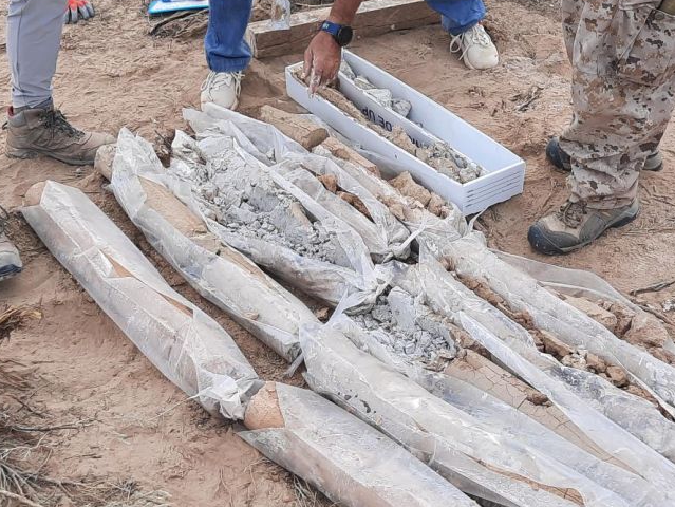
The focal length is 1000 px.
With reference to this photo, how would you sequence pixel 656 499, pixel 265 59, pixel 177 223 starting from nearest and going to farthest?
pixel 656 499, pixel 177 223, pixel 265 59

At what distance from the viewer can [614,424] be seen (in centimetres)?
237

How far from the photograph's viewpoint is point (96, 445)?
258cm

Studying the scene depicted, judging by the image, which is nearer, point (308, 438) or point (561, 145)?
point (308, 438)

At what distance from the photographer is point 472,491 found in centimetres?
228

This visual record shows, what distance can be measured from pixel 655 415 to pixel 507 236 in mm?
1126

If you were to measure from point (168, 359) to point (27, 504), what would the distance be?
0.52 meters

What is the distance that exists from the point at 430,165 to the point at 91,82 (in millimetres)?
1584

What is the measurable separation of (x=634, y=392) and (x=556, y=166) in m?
1.36

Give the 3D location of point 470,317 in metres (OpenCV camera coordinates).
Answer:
(0.35, 0.17, 2.67)

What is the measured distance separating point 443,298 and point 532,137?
1.33 meters

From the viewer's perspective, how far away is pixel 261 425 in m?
2.49

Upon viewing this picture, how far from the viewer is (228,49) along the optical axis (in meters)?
3.89

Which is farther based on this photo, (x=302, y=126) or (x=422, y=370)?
(x=302, y=126)

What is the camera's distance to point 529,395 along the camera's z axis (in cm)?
243

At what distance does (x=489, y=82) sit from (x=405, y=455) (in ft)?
7.37

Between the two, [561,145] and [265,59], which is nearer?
[561,145]

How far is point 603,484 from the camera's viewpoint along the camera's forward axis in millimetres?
2235

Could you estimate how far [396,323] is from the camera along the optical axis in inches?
108

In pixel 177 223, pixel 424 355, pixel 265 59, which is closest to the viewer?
pixel 424 355

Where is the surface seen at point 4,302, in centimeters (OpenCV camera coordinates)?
(-100, 14, 306)

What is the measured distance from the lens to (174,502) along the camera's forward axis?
2.44 metres

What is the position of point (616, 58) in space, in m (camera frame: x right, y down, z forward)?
(0.83, -0.58, 2.92)
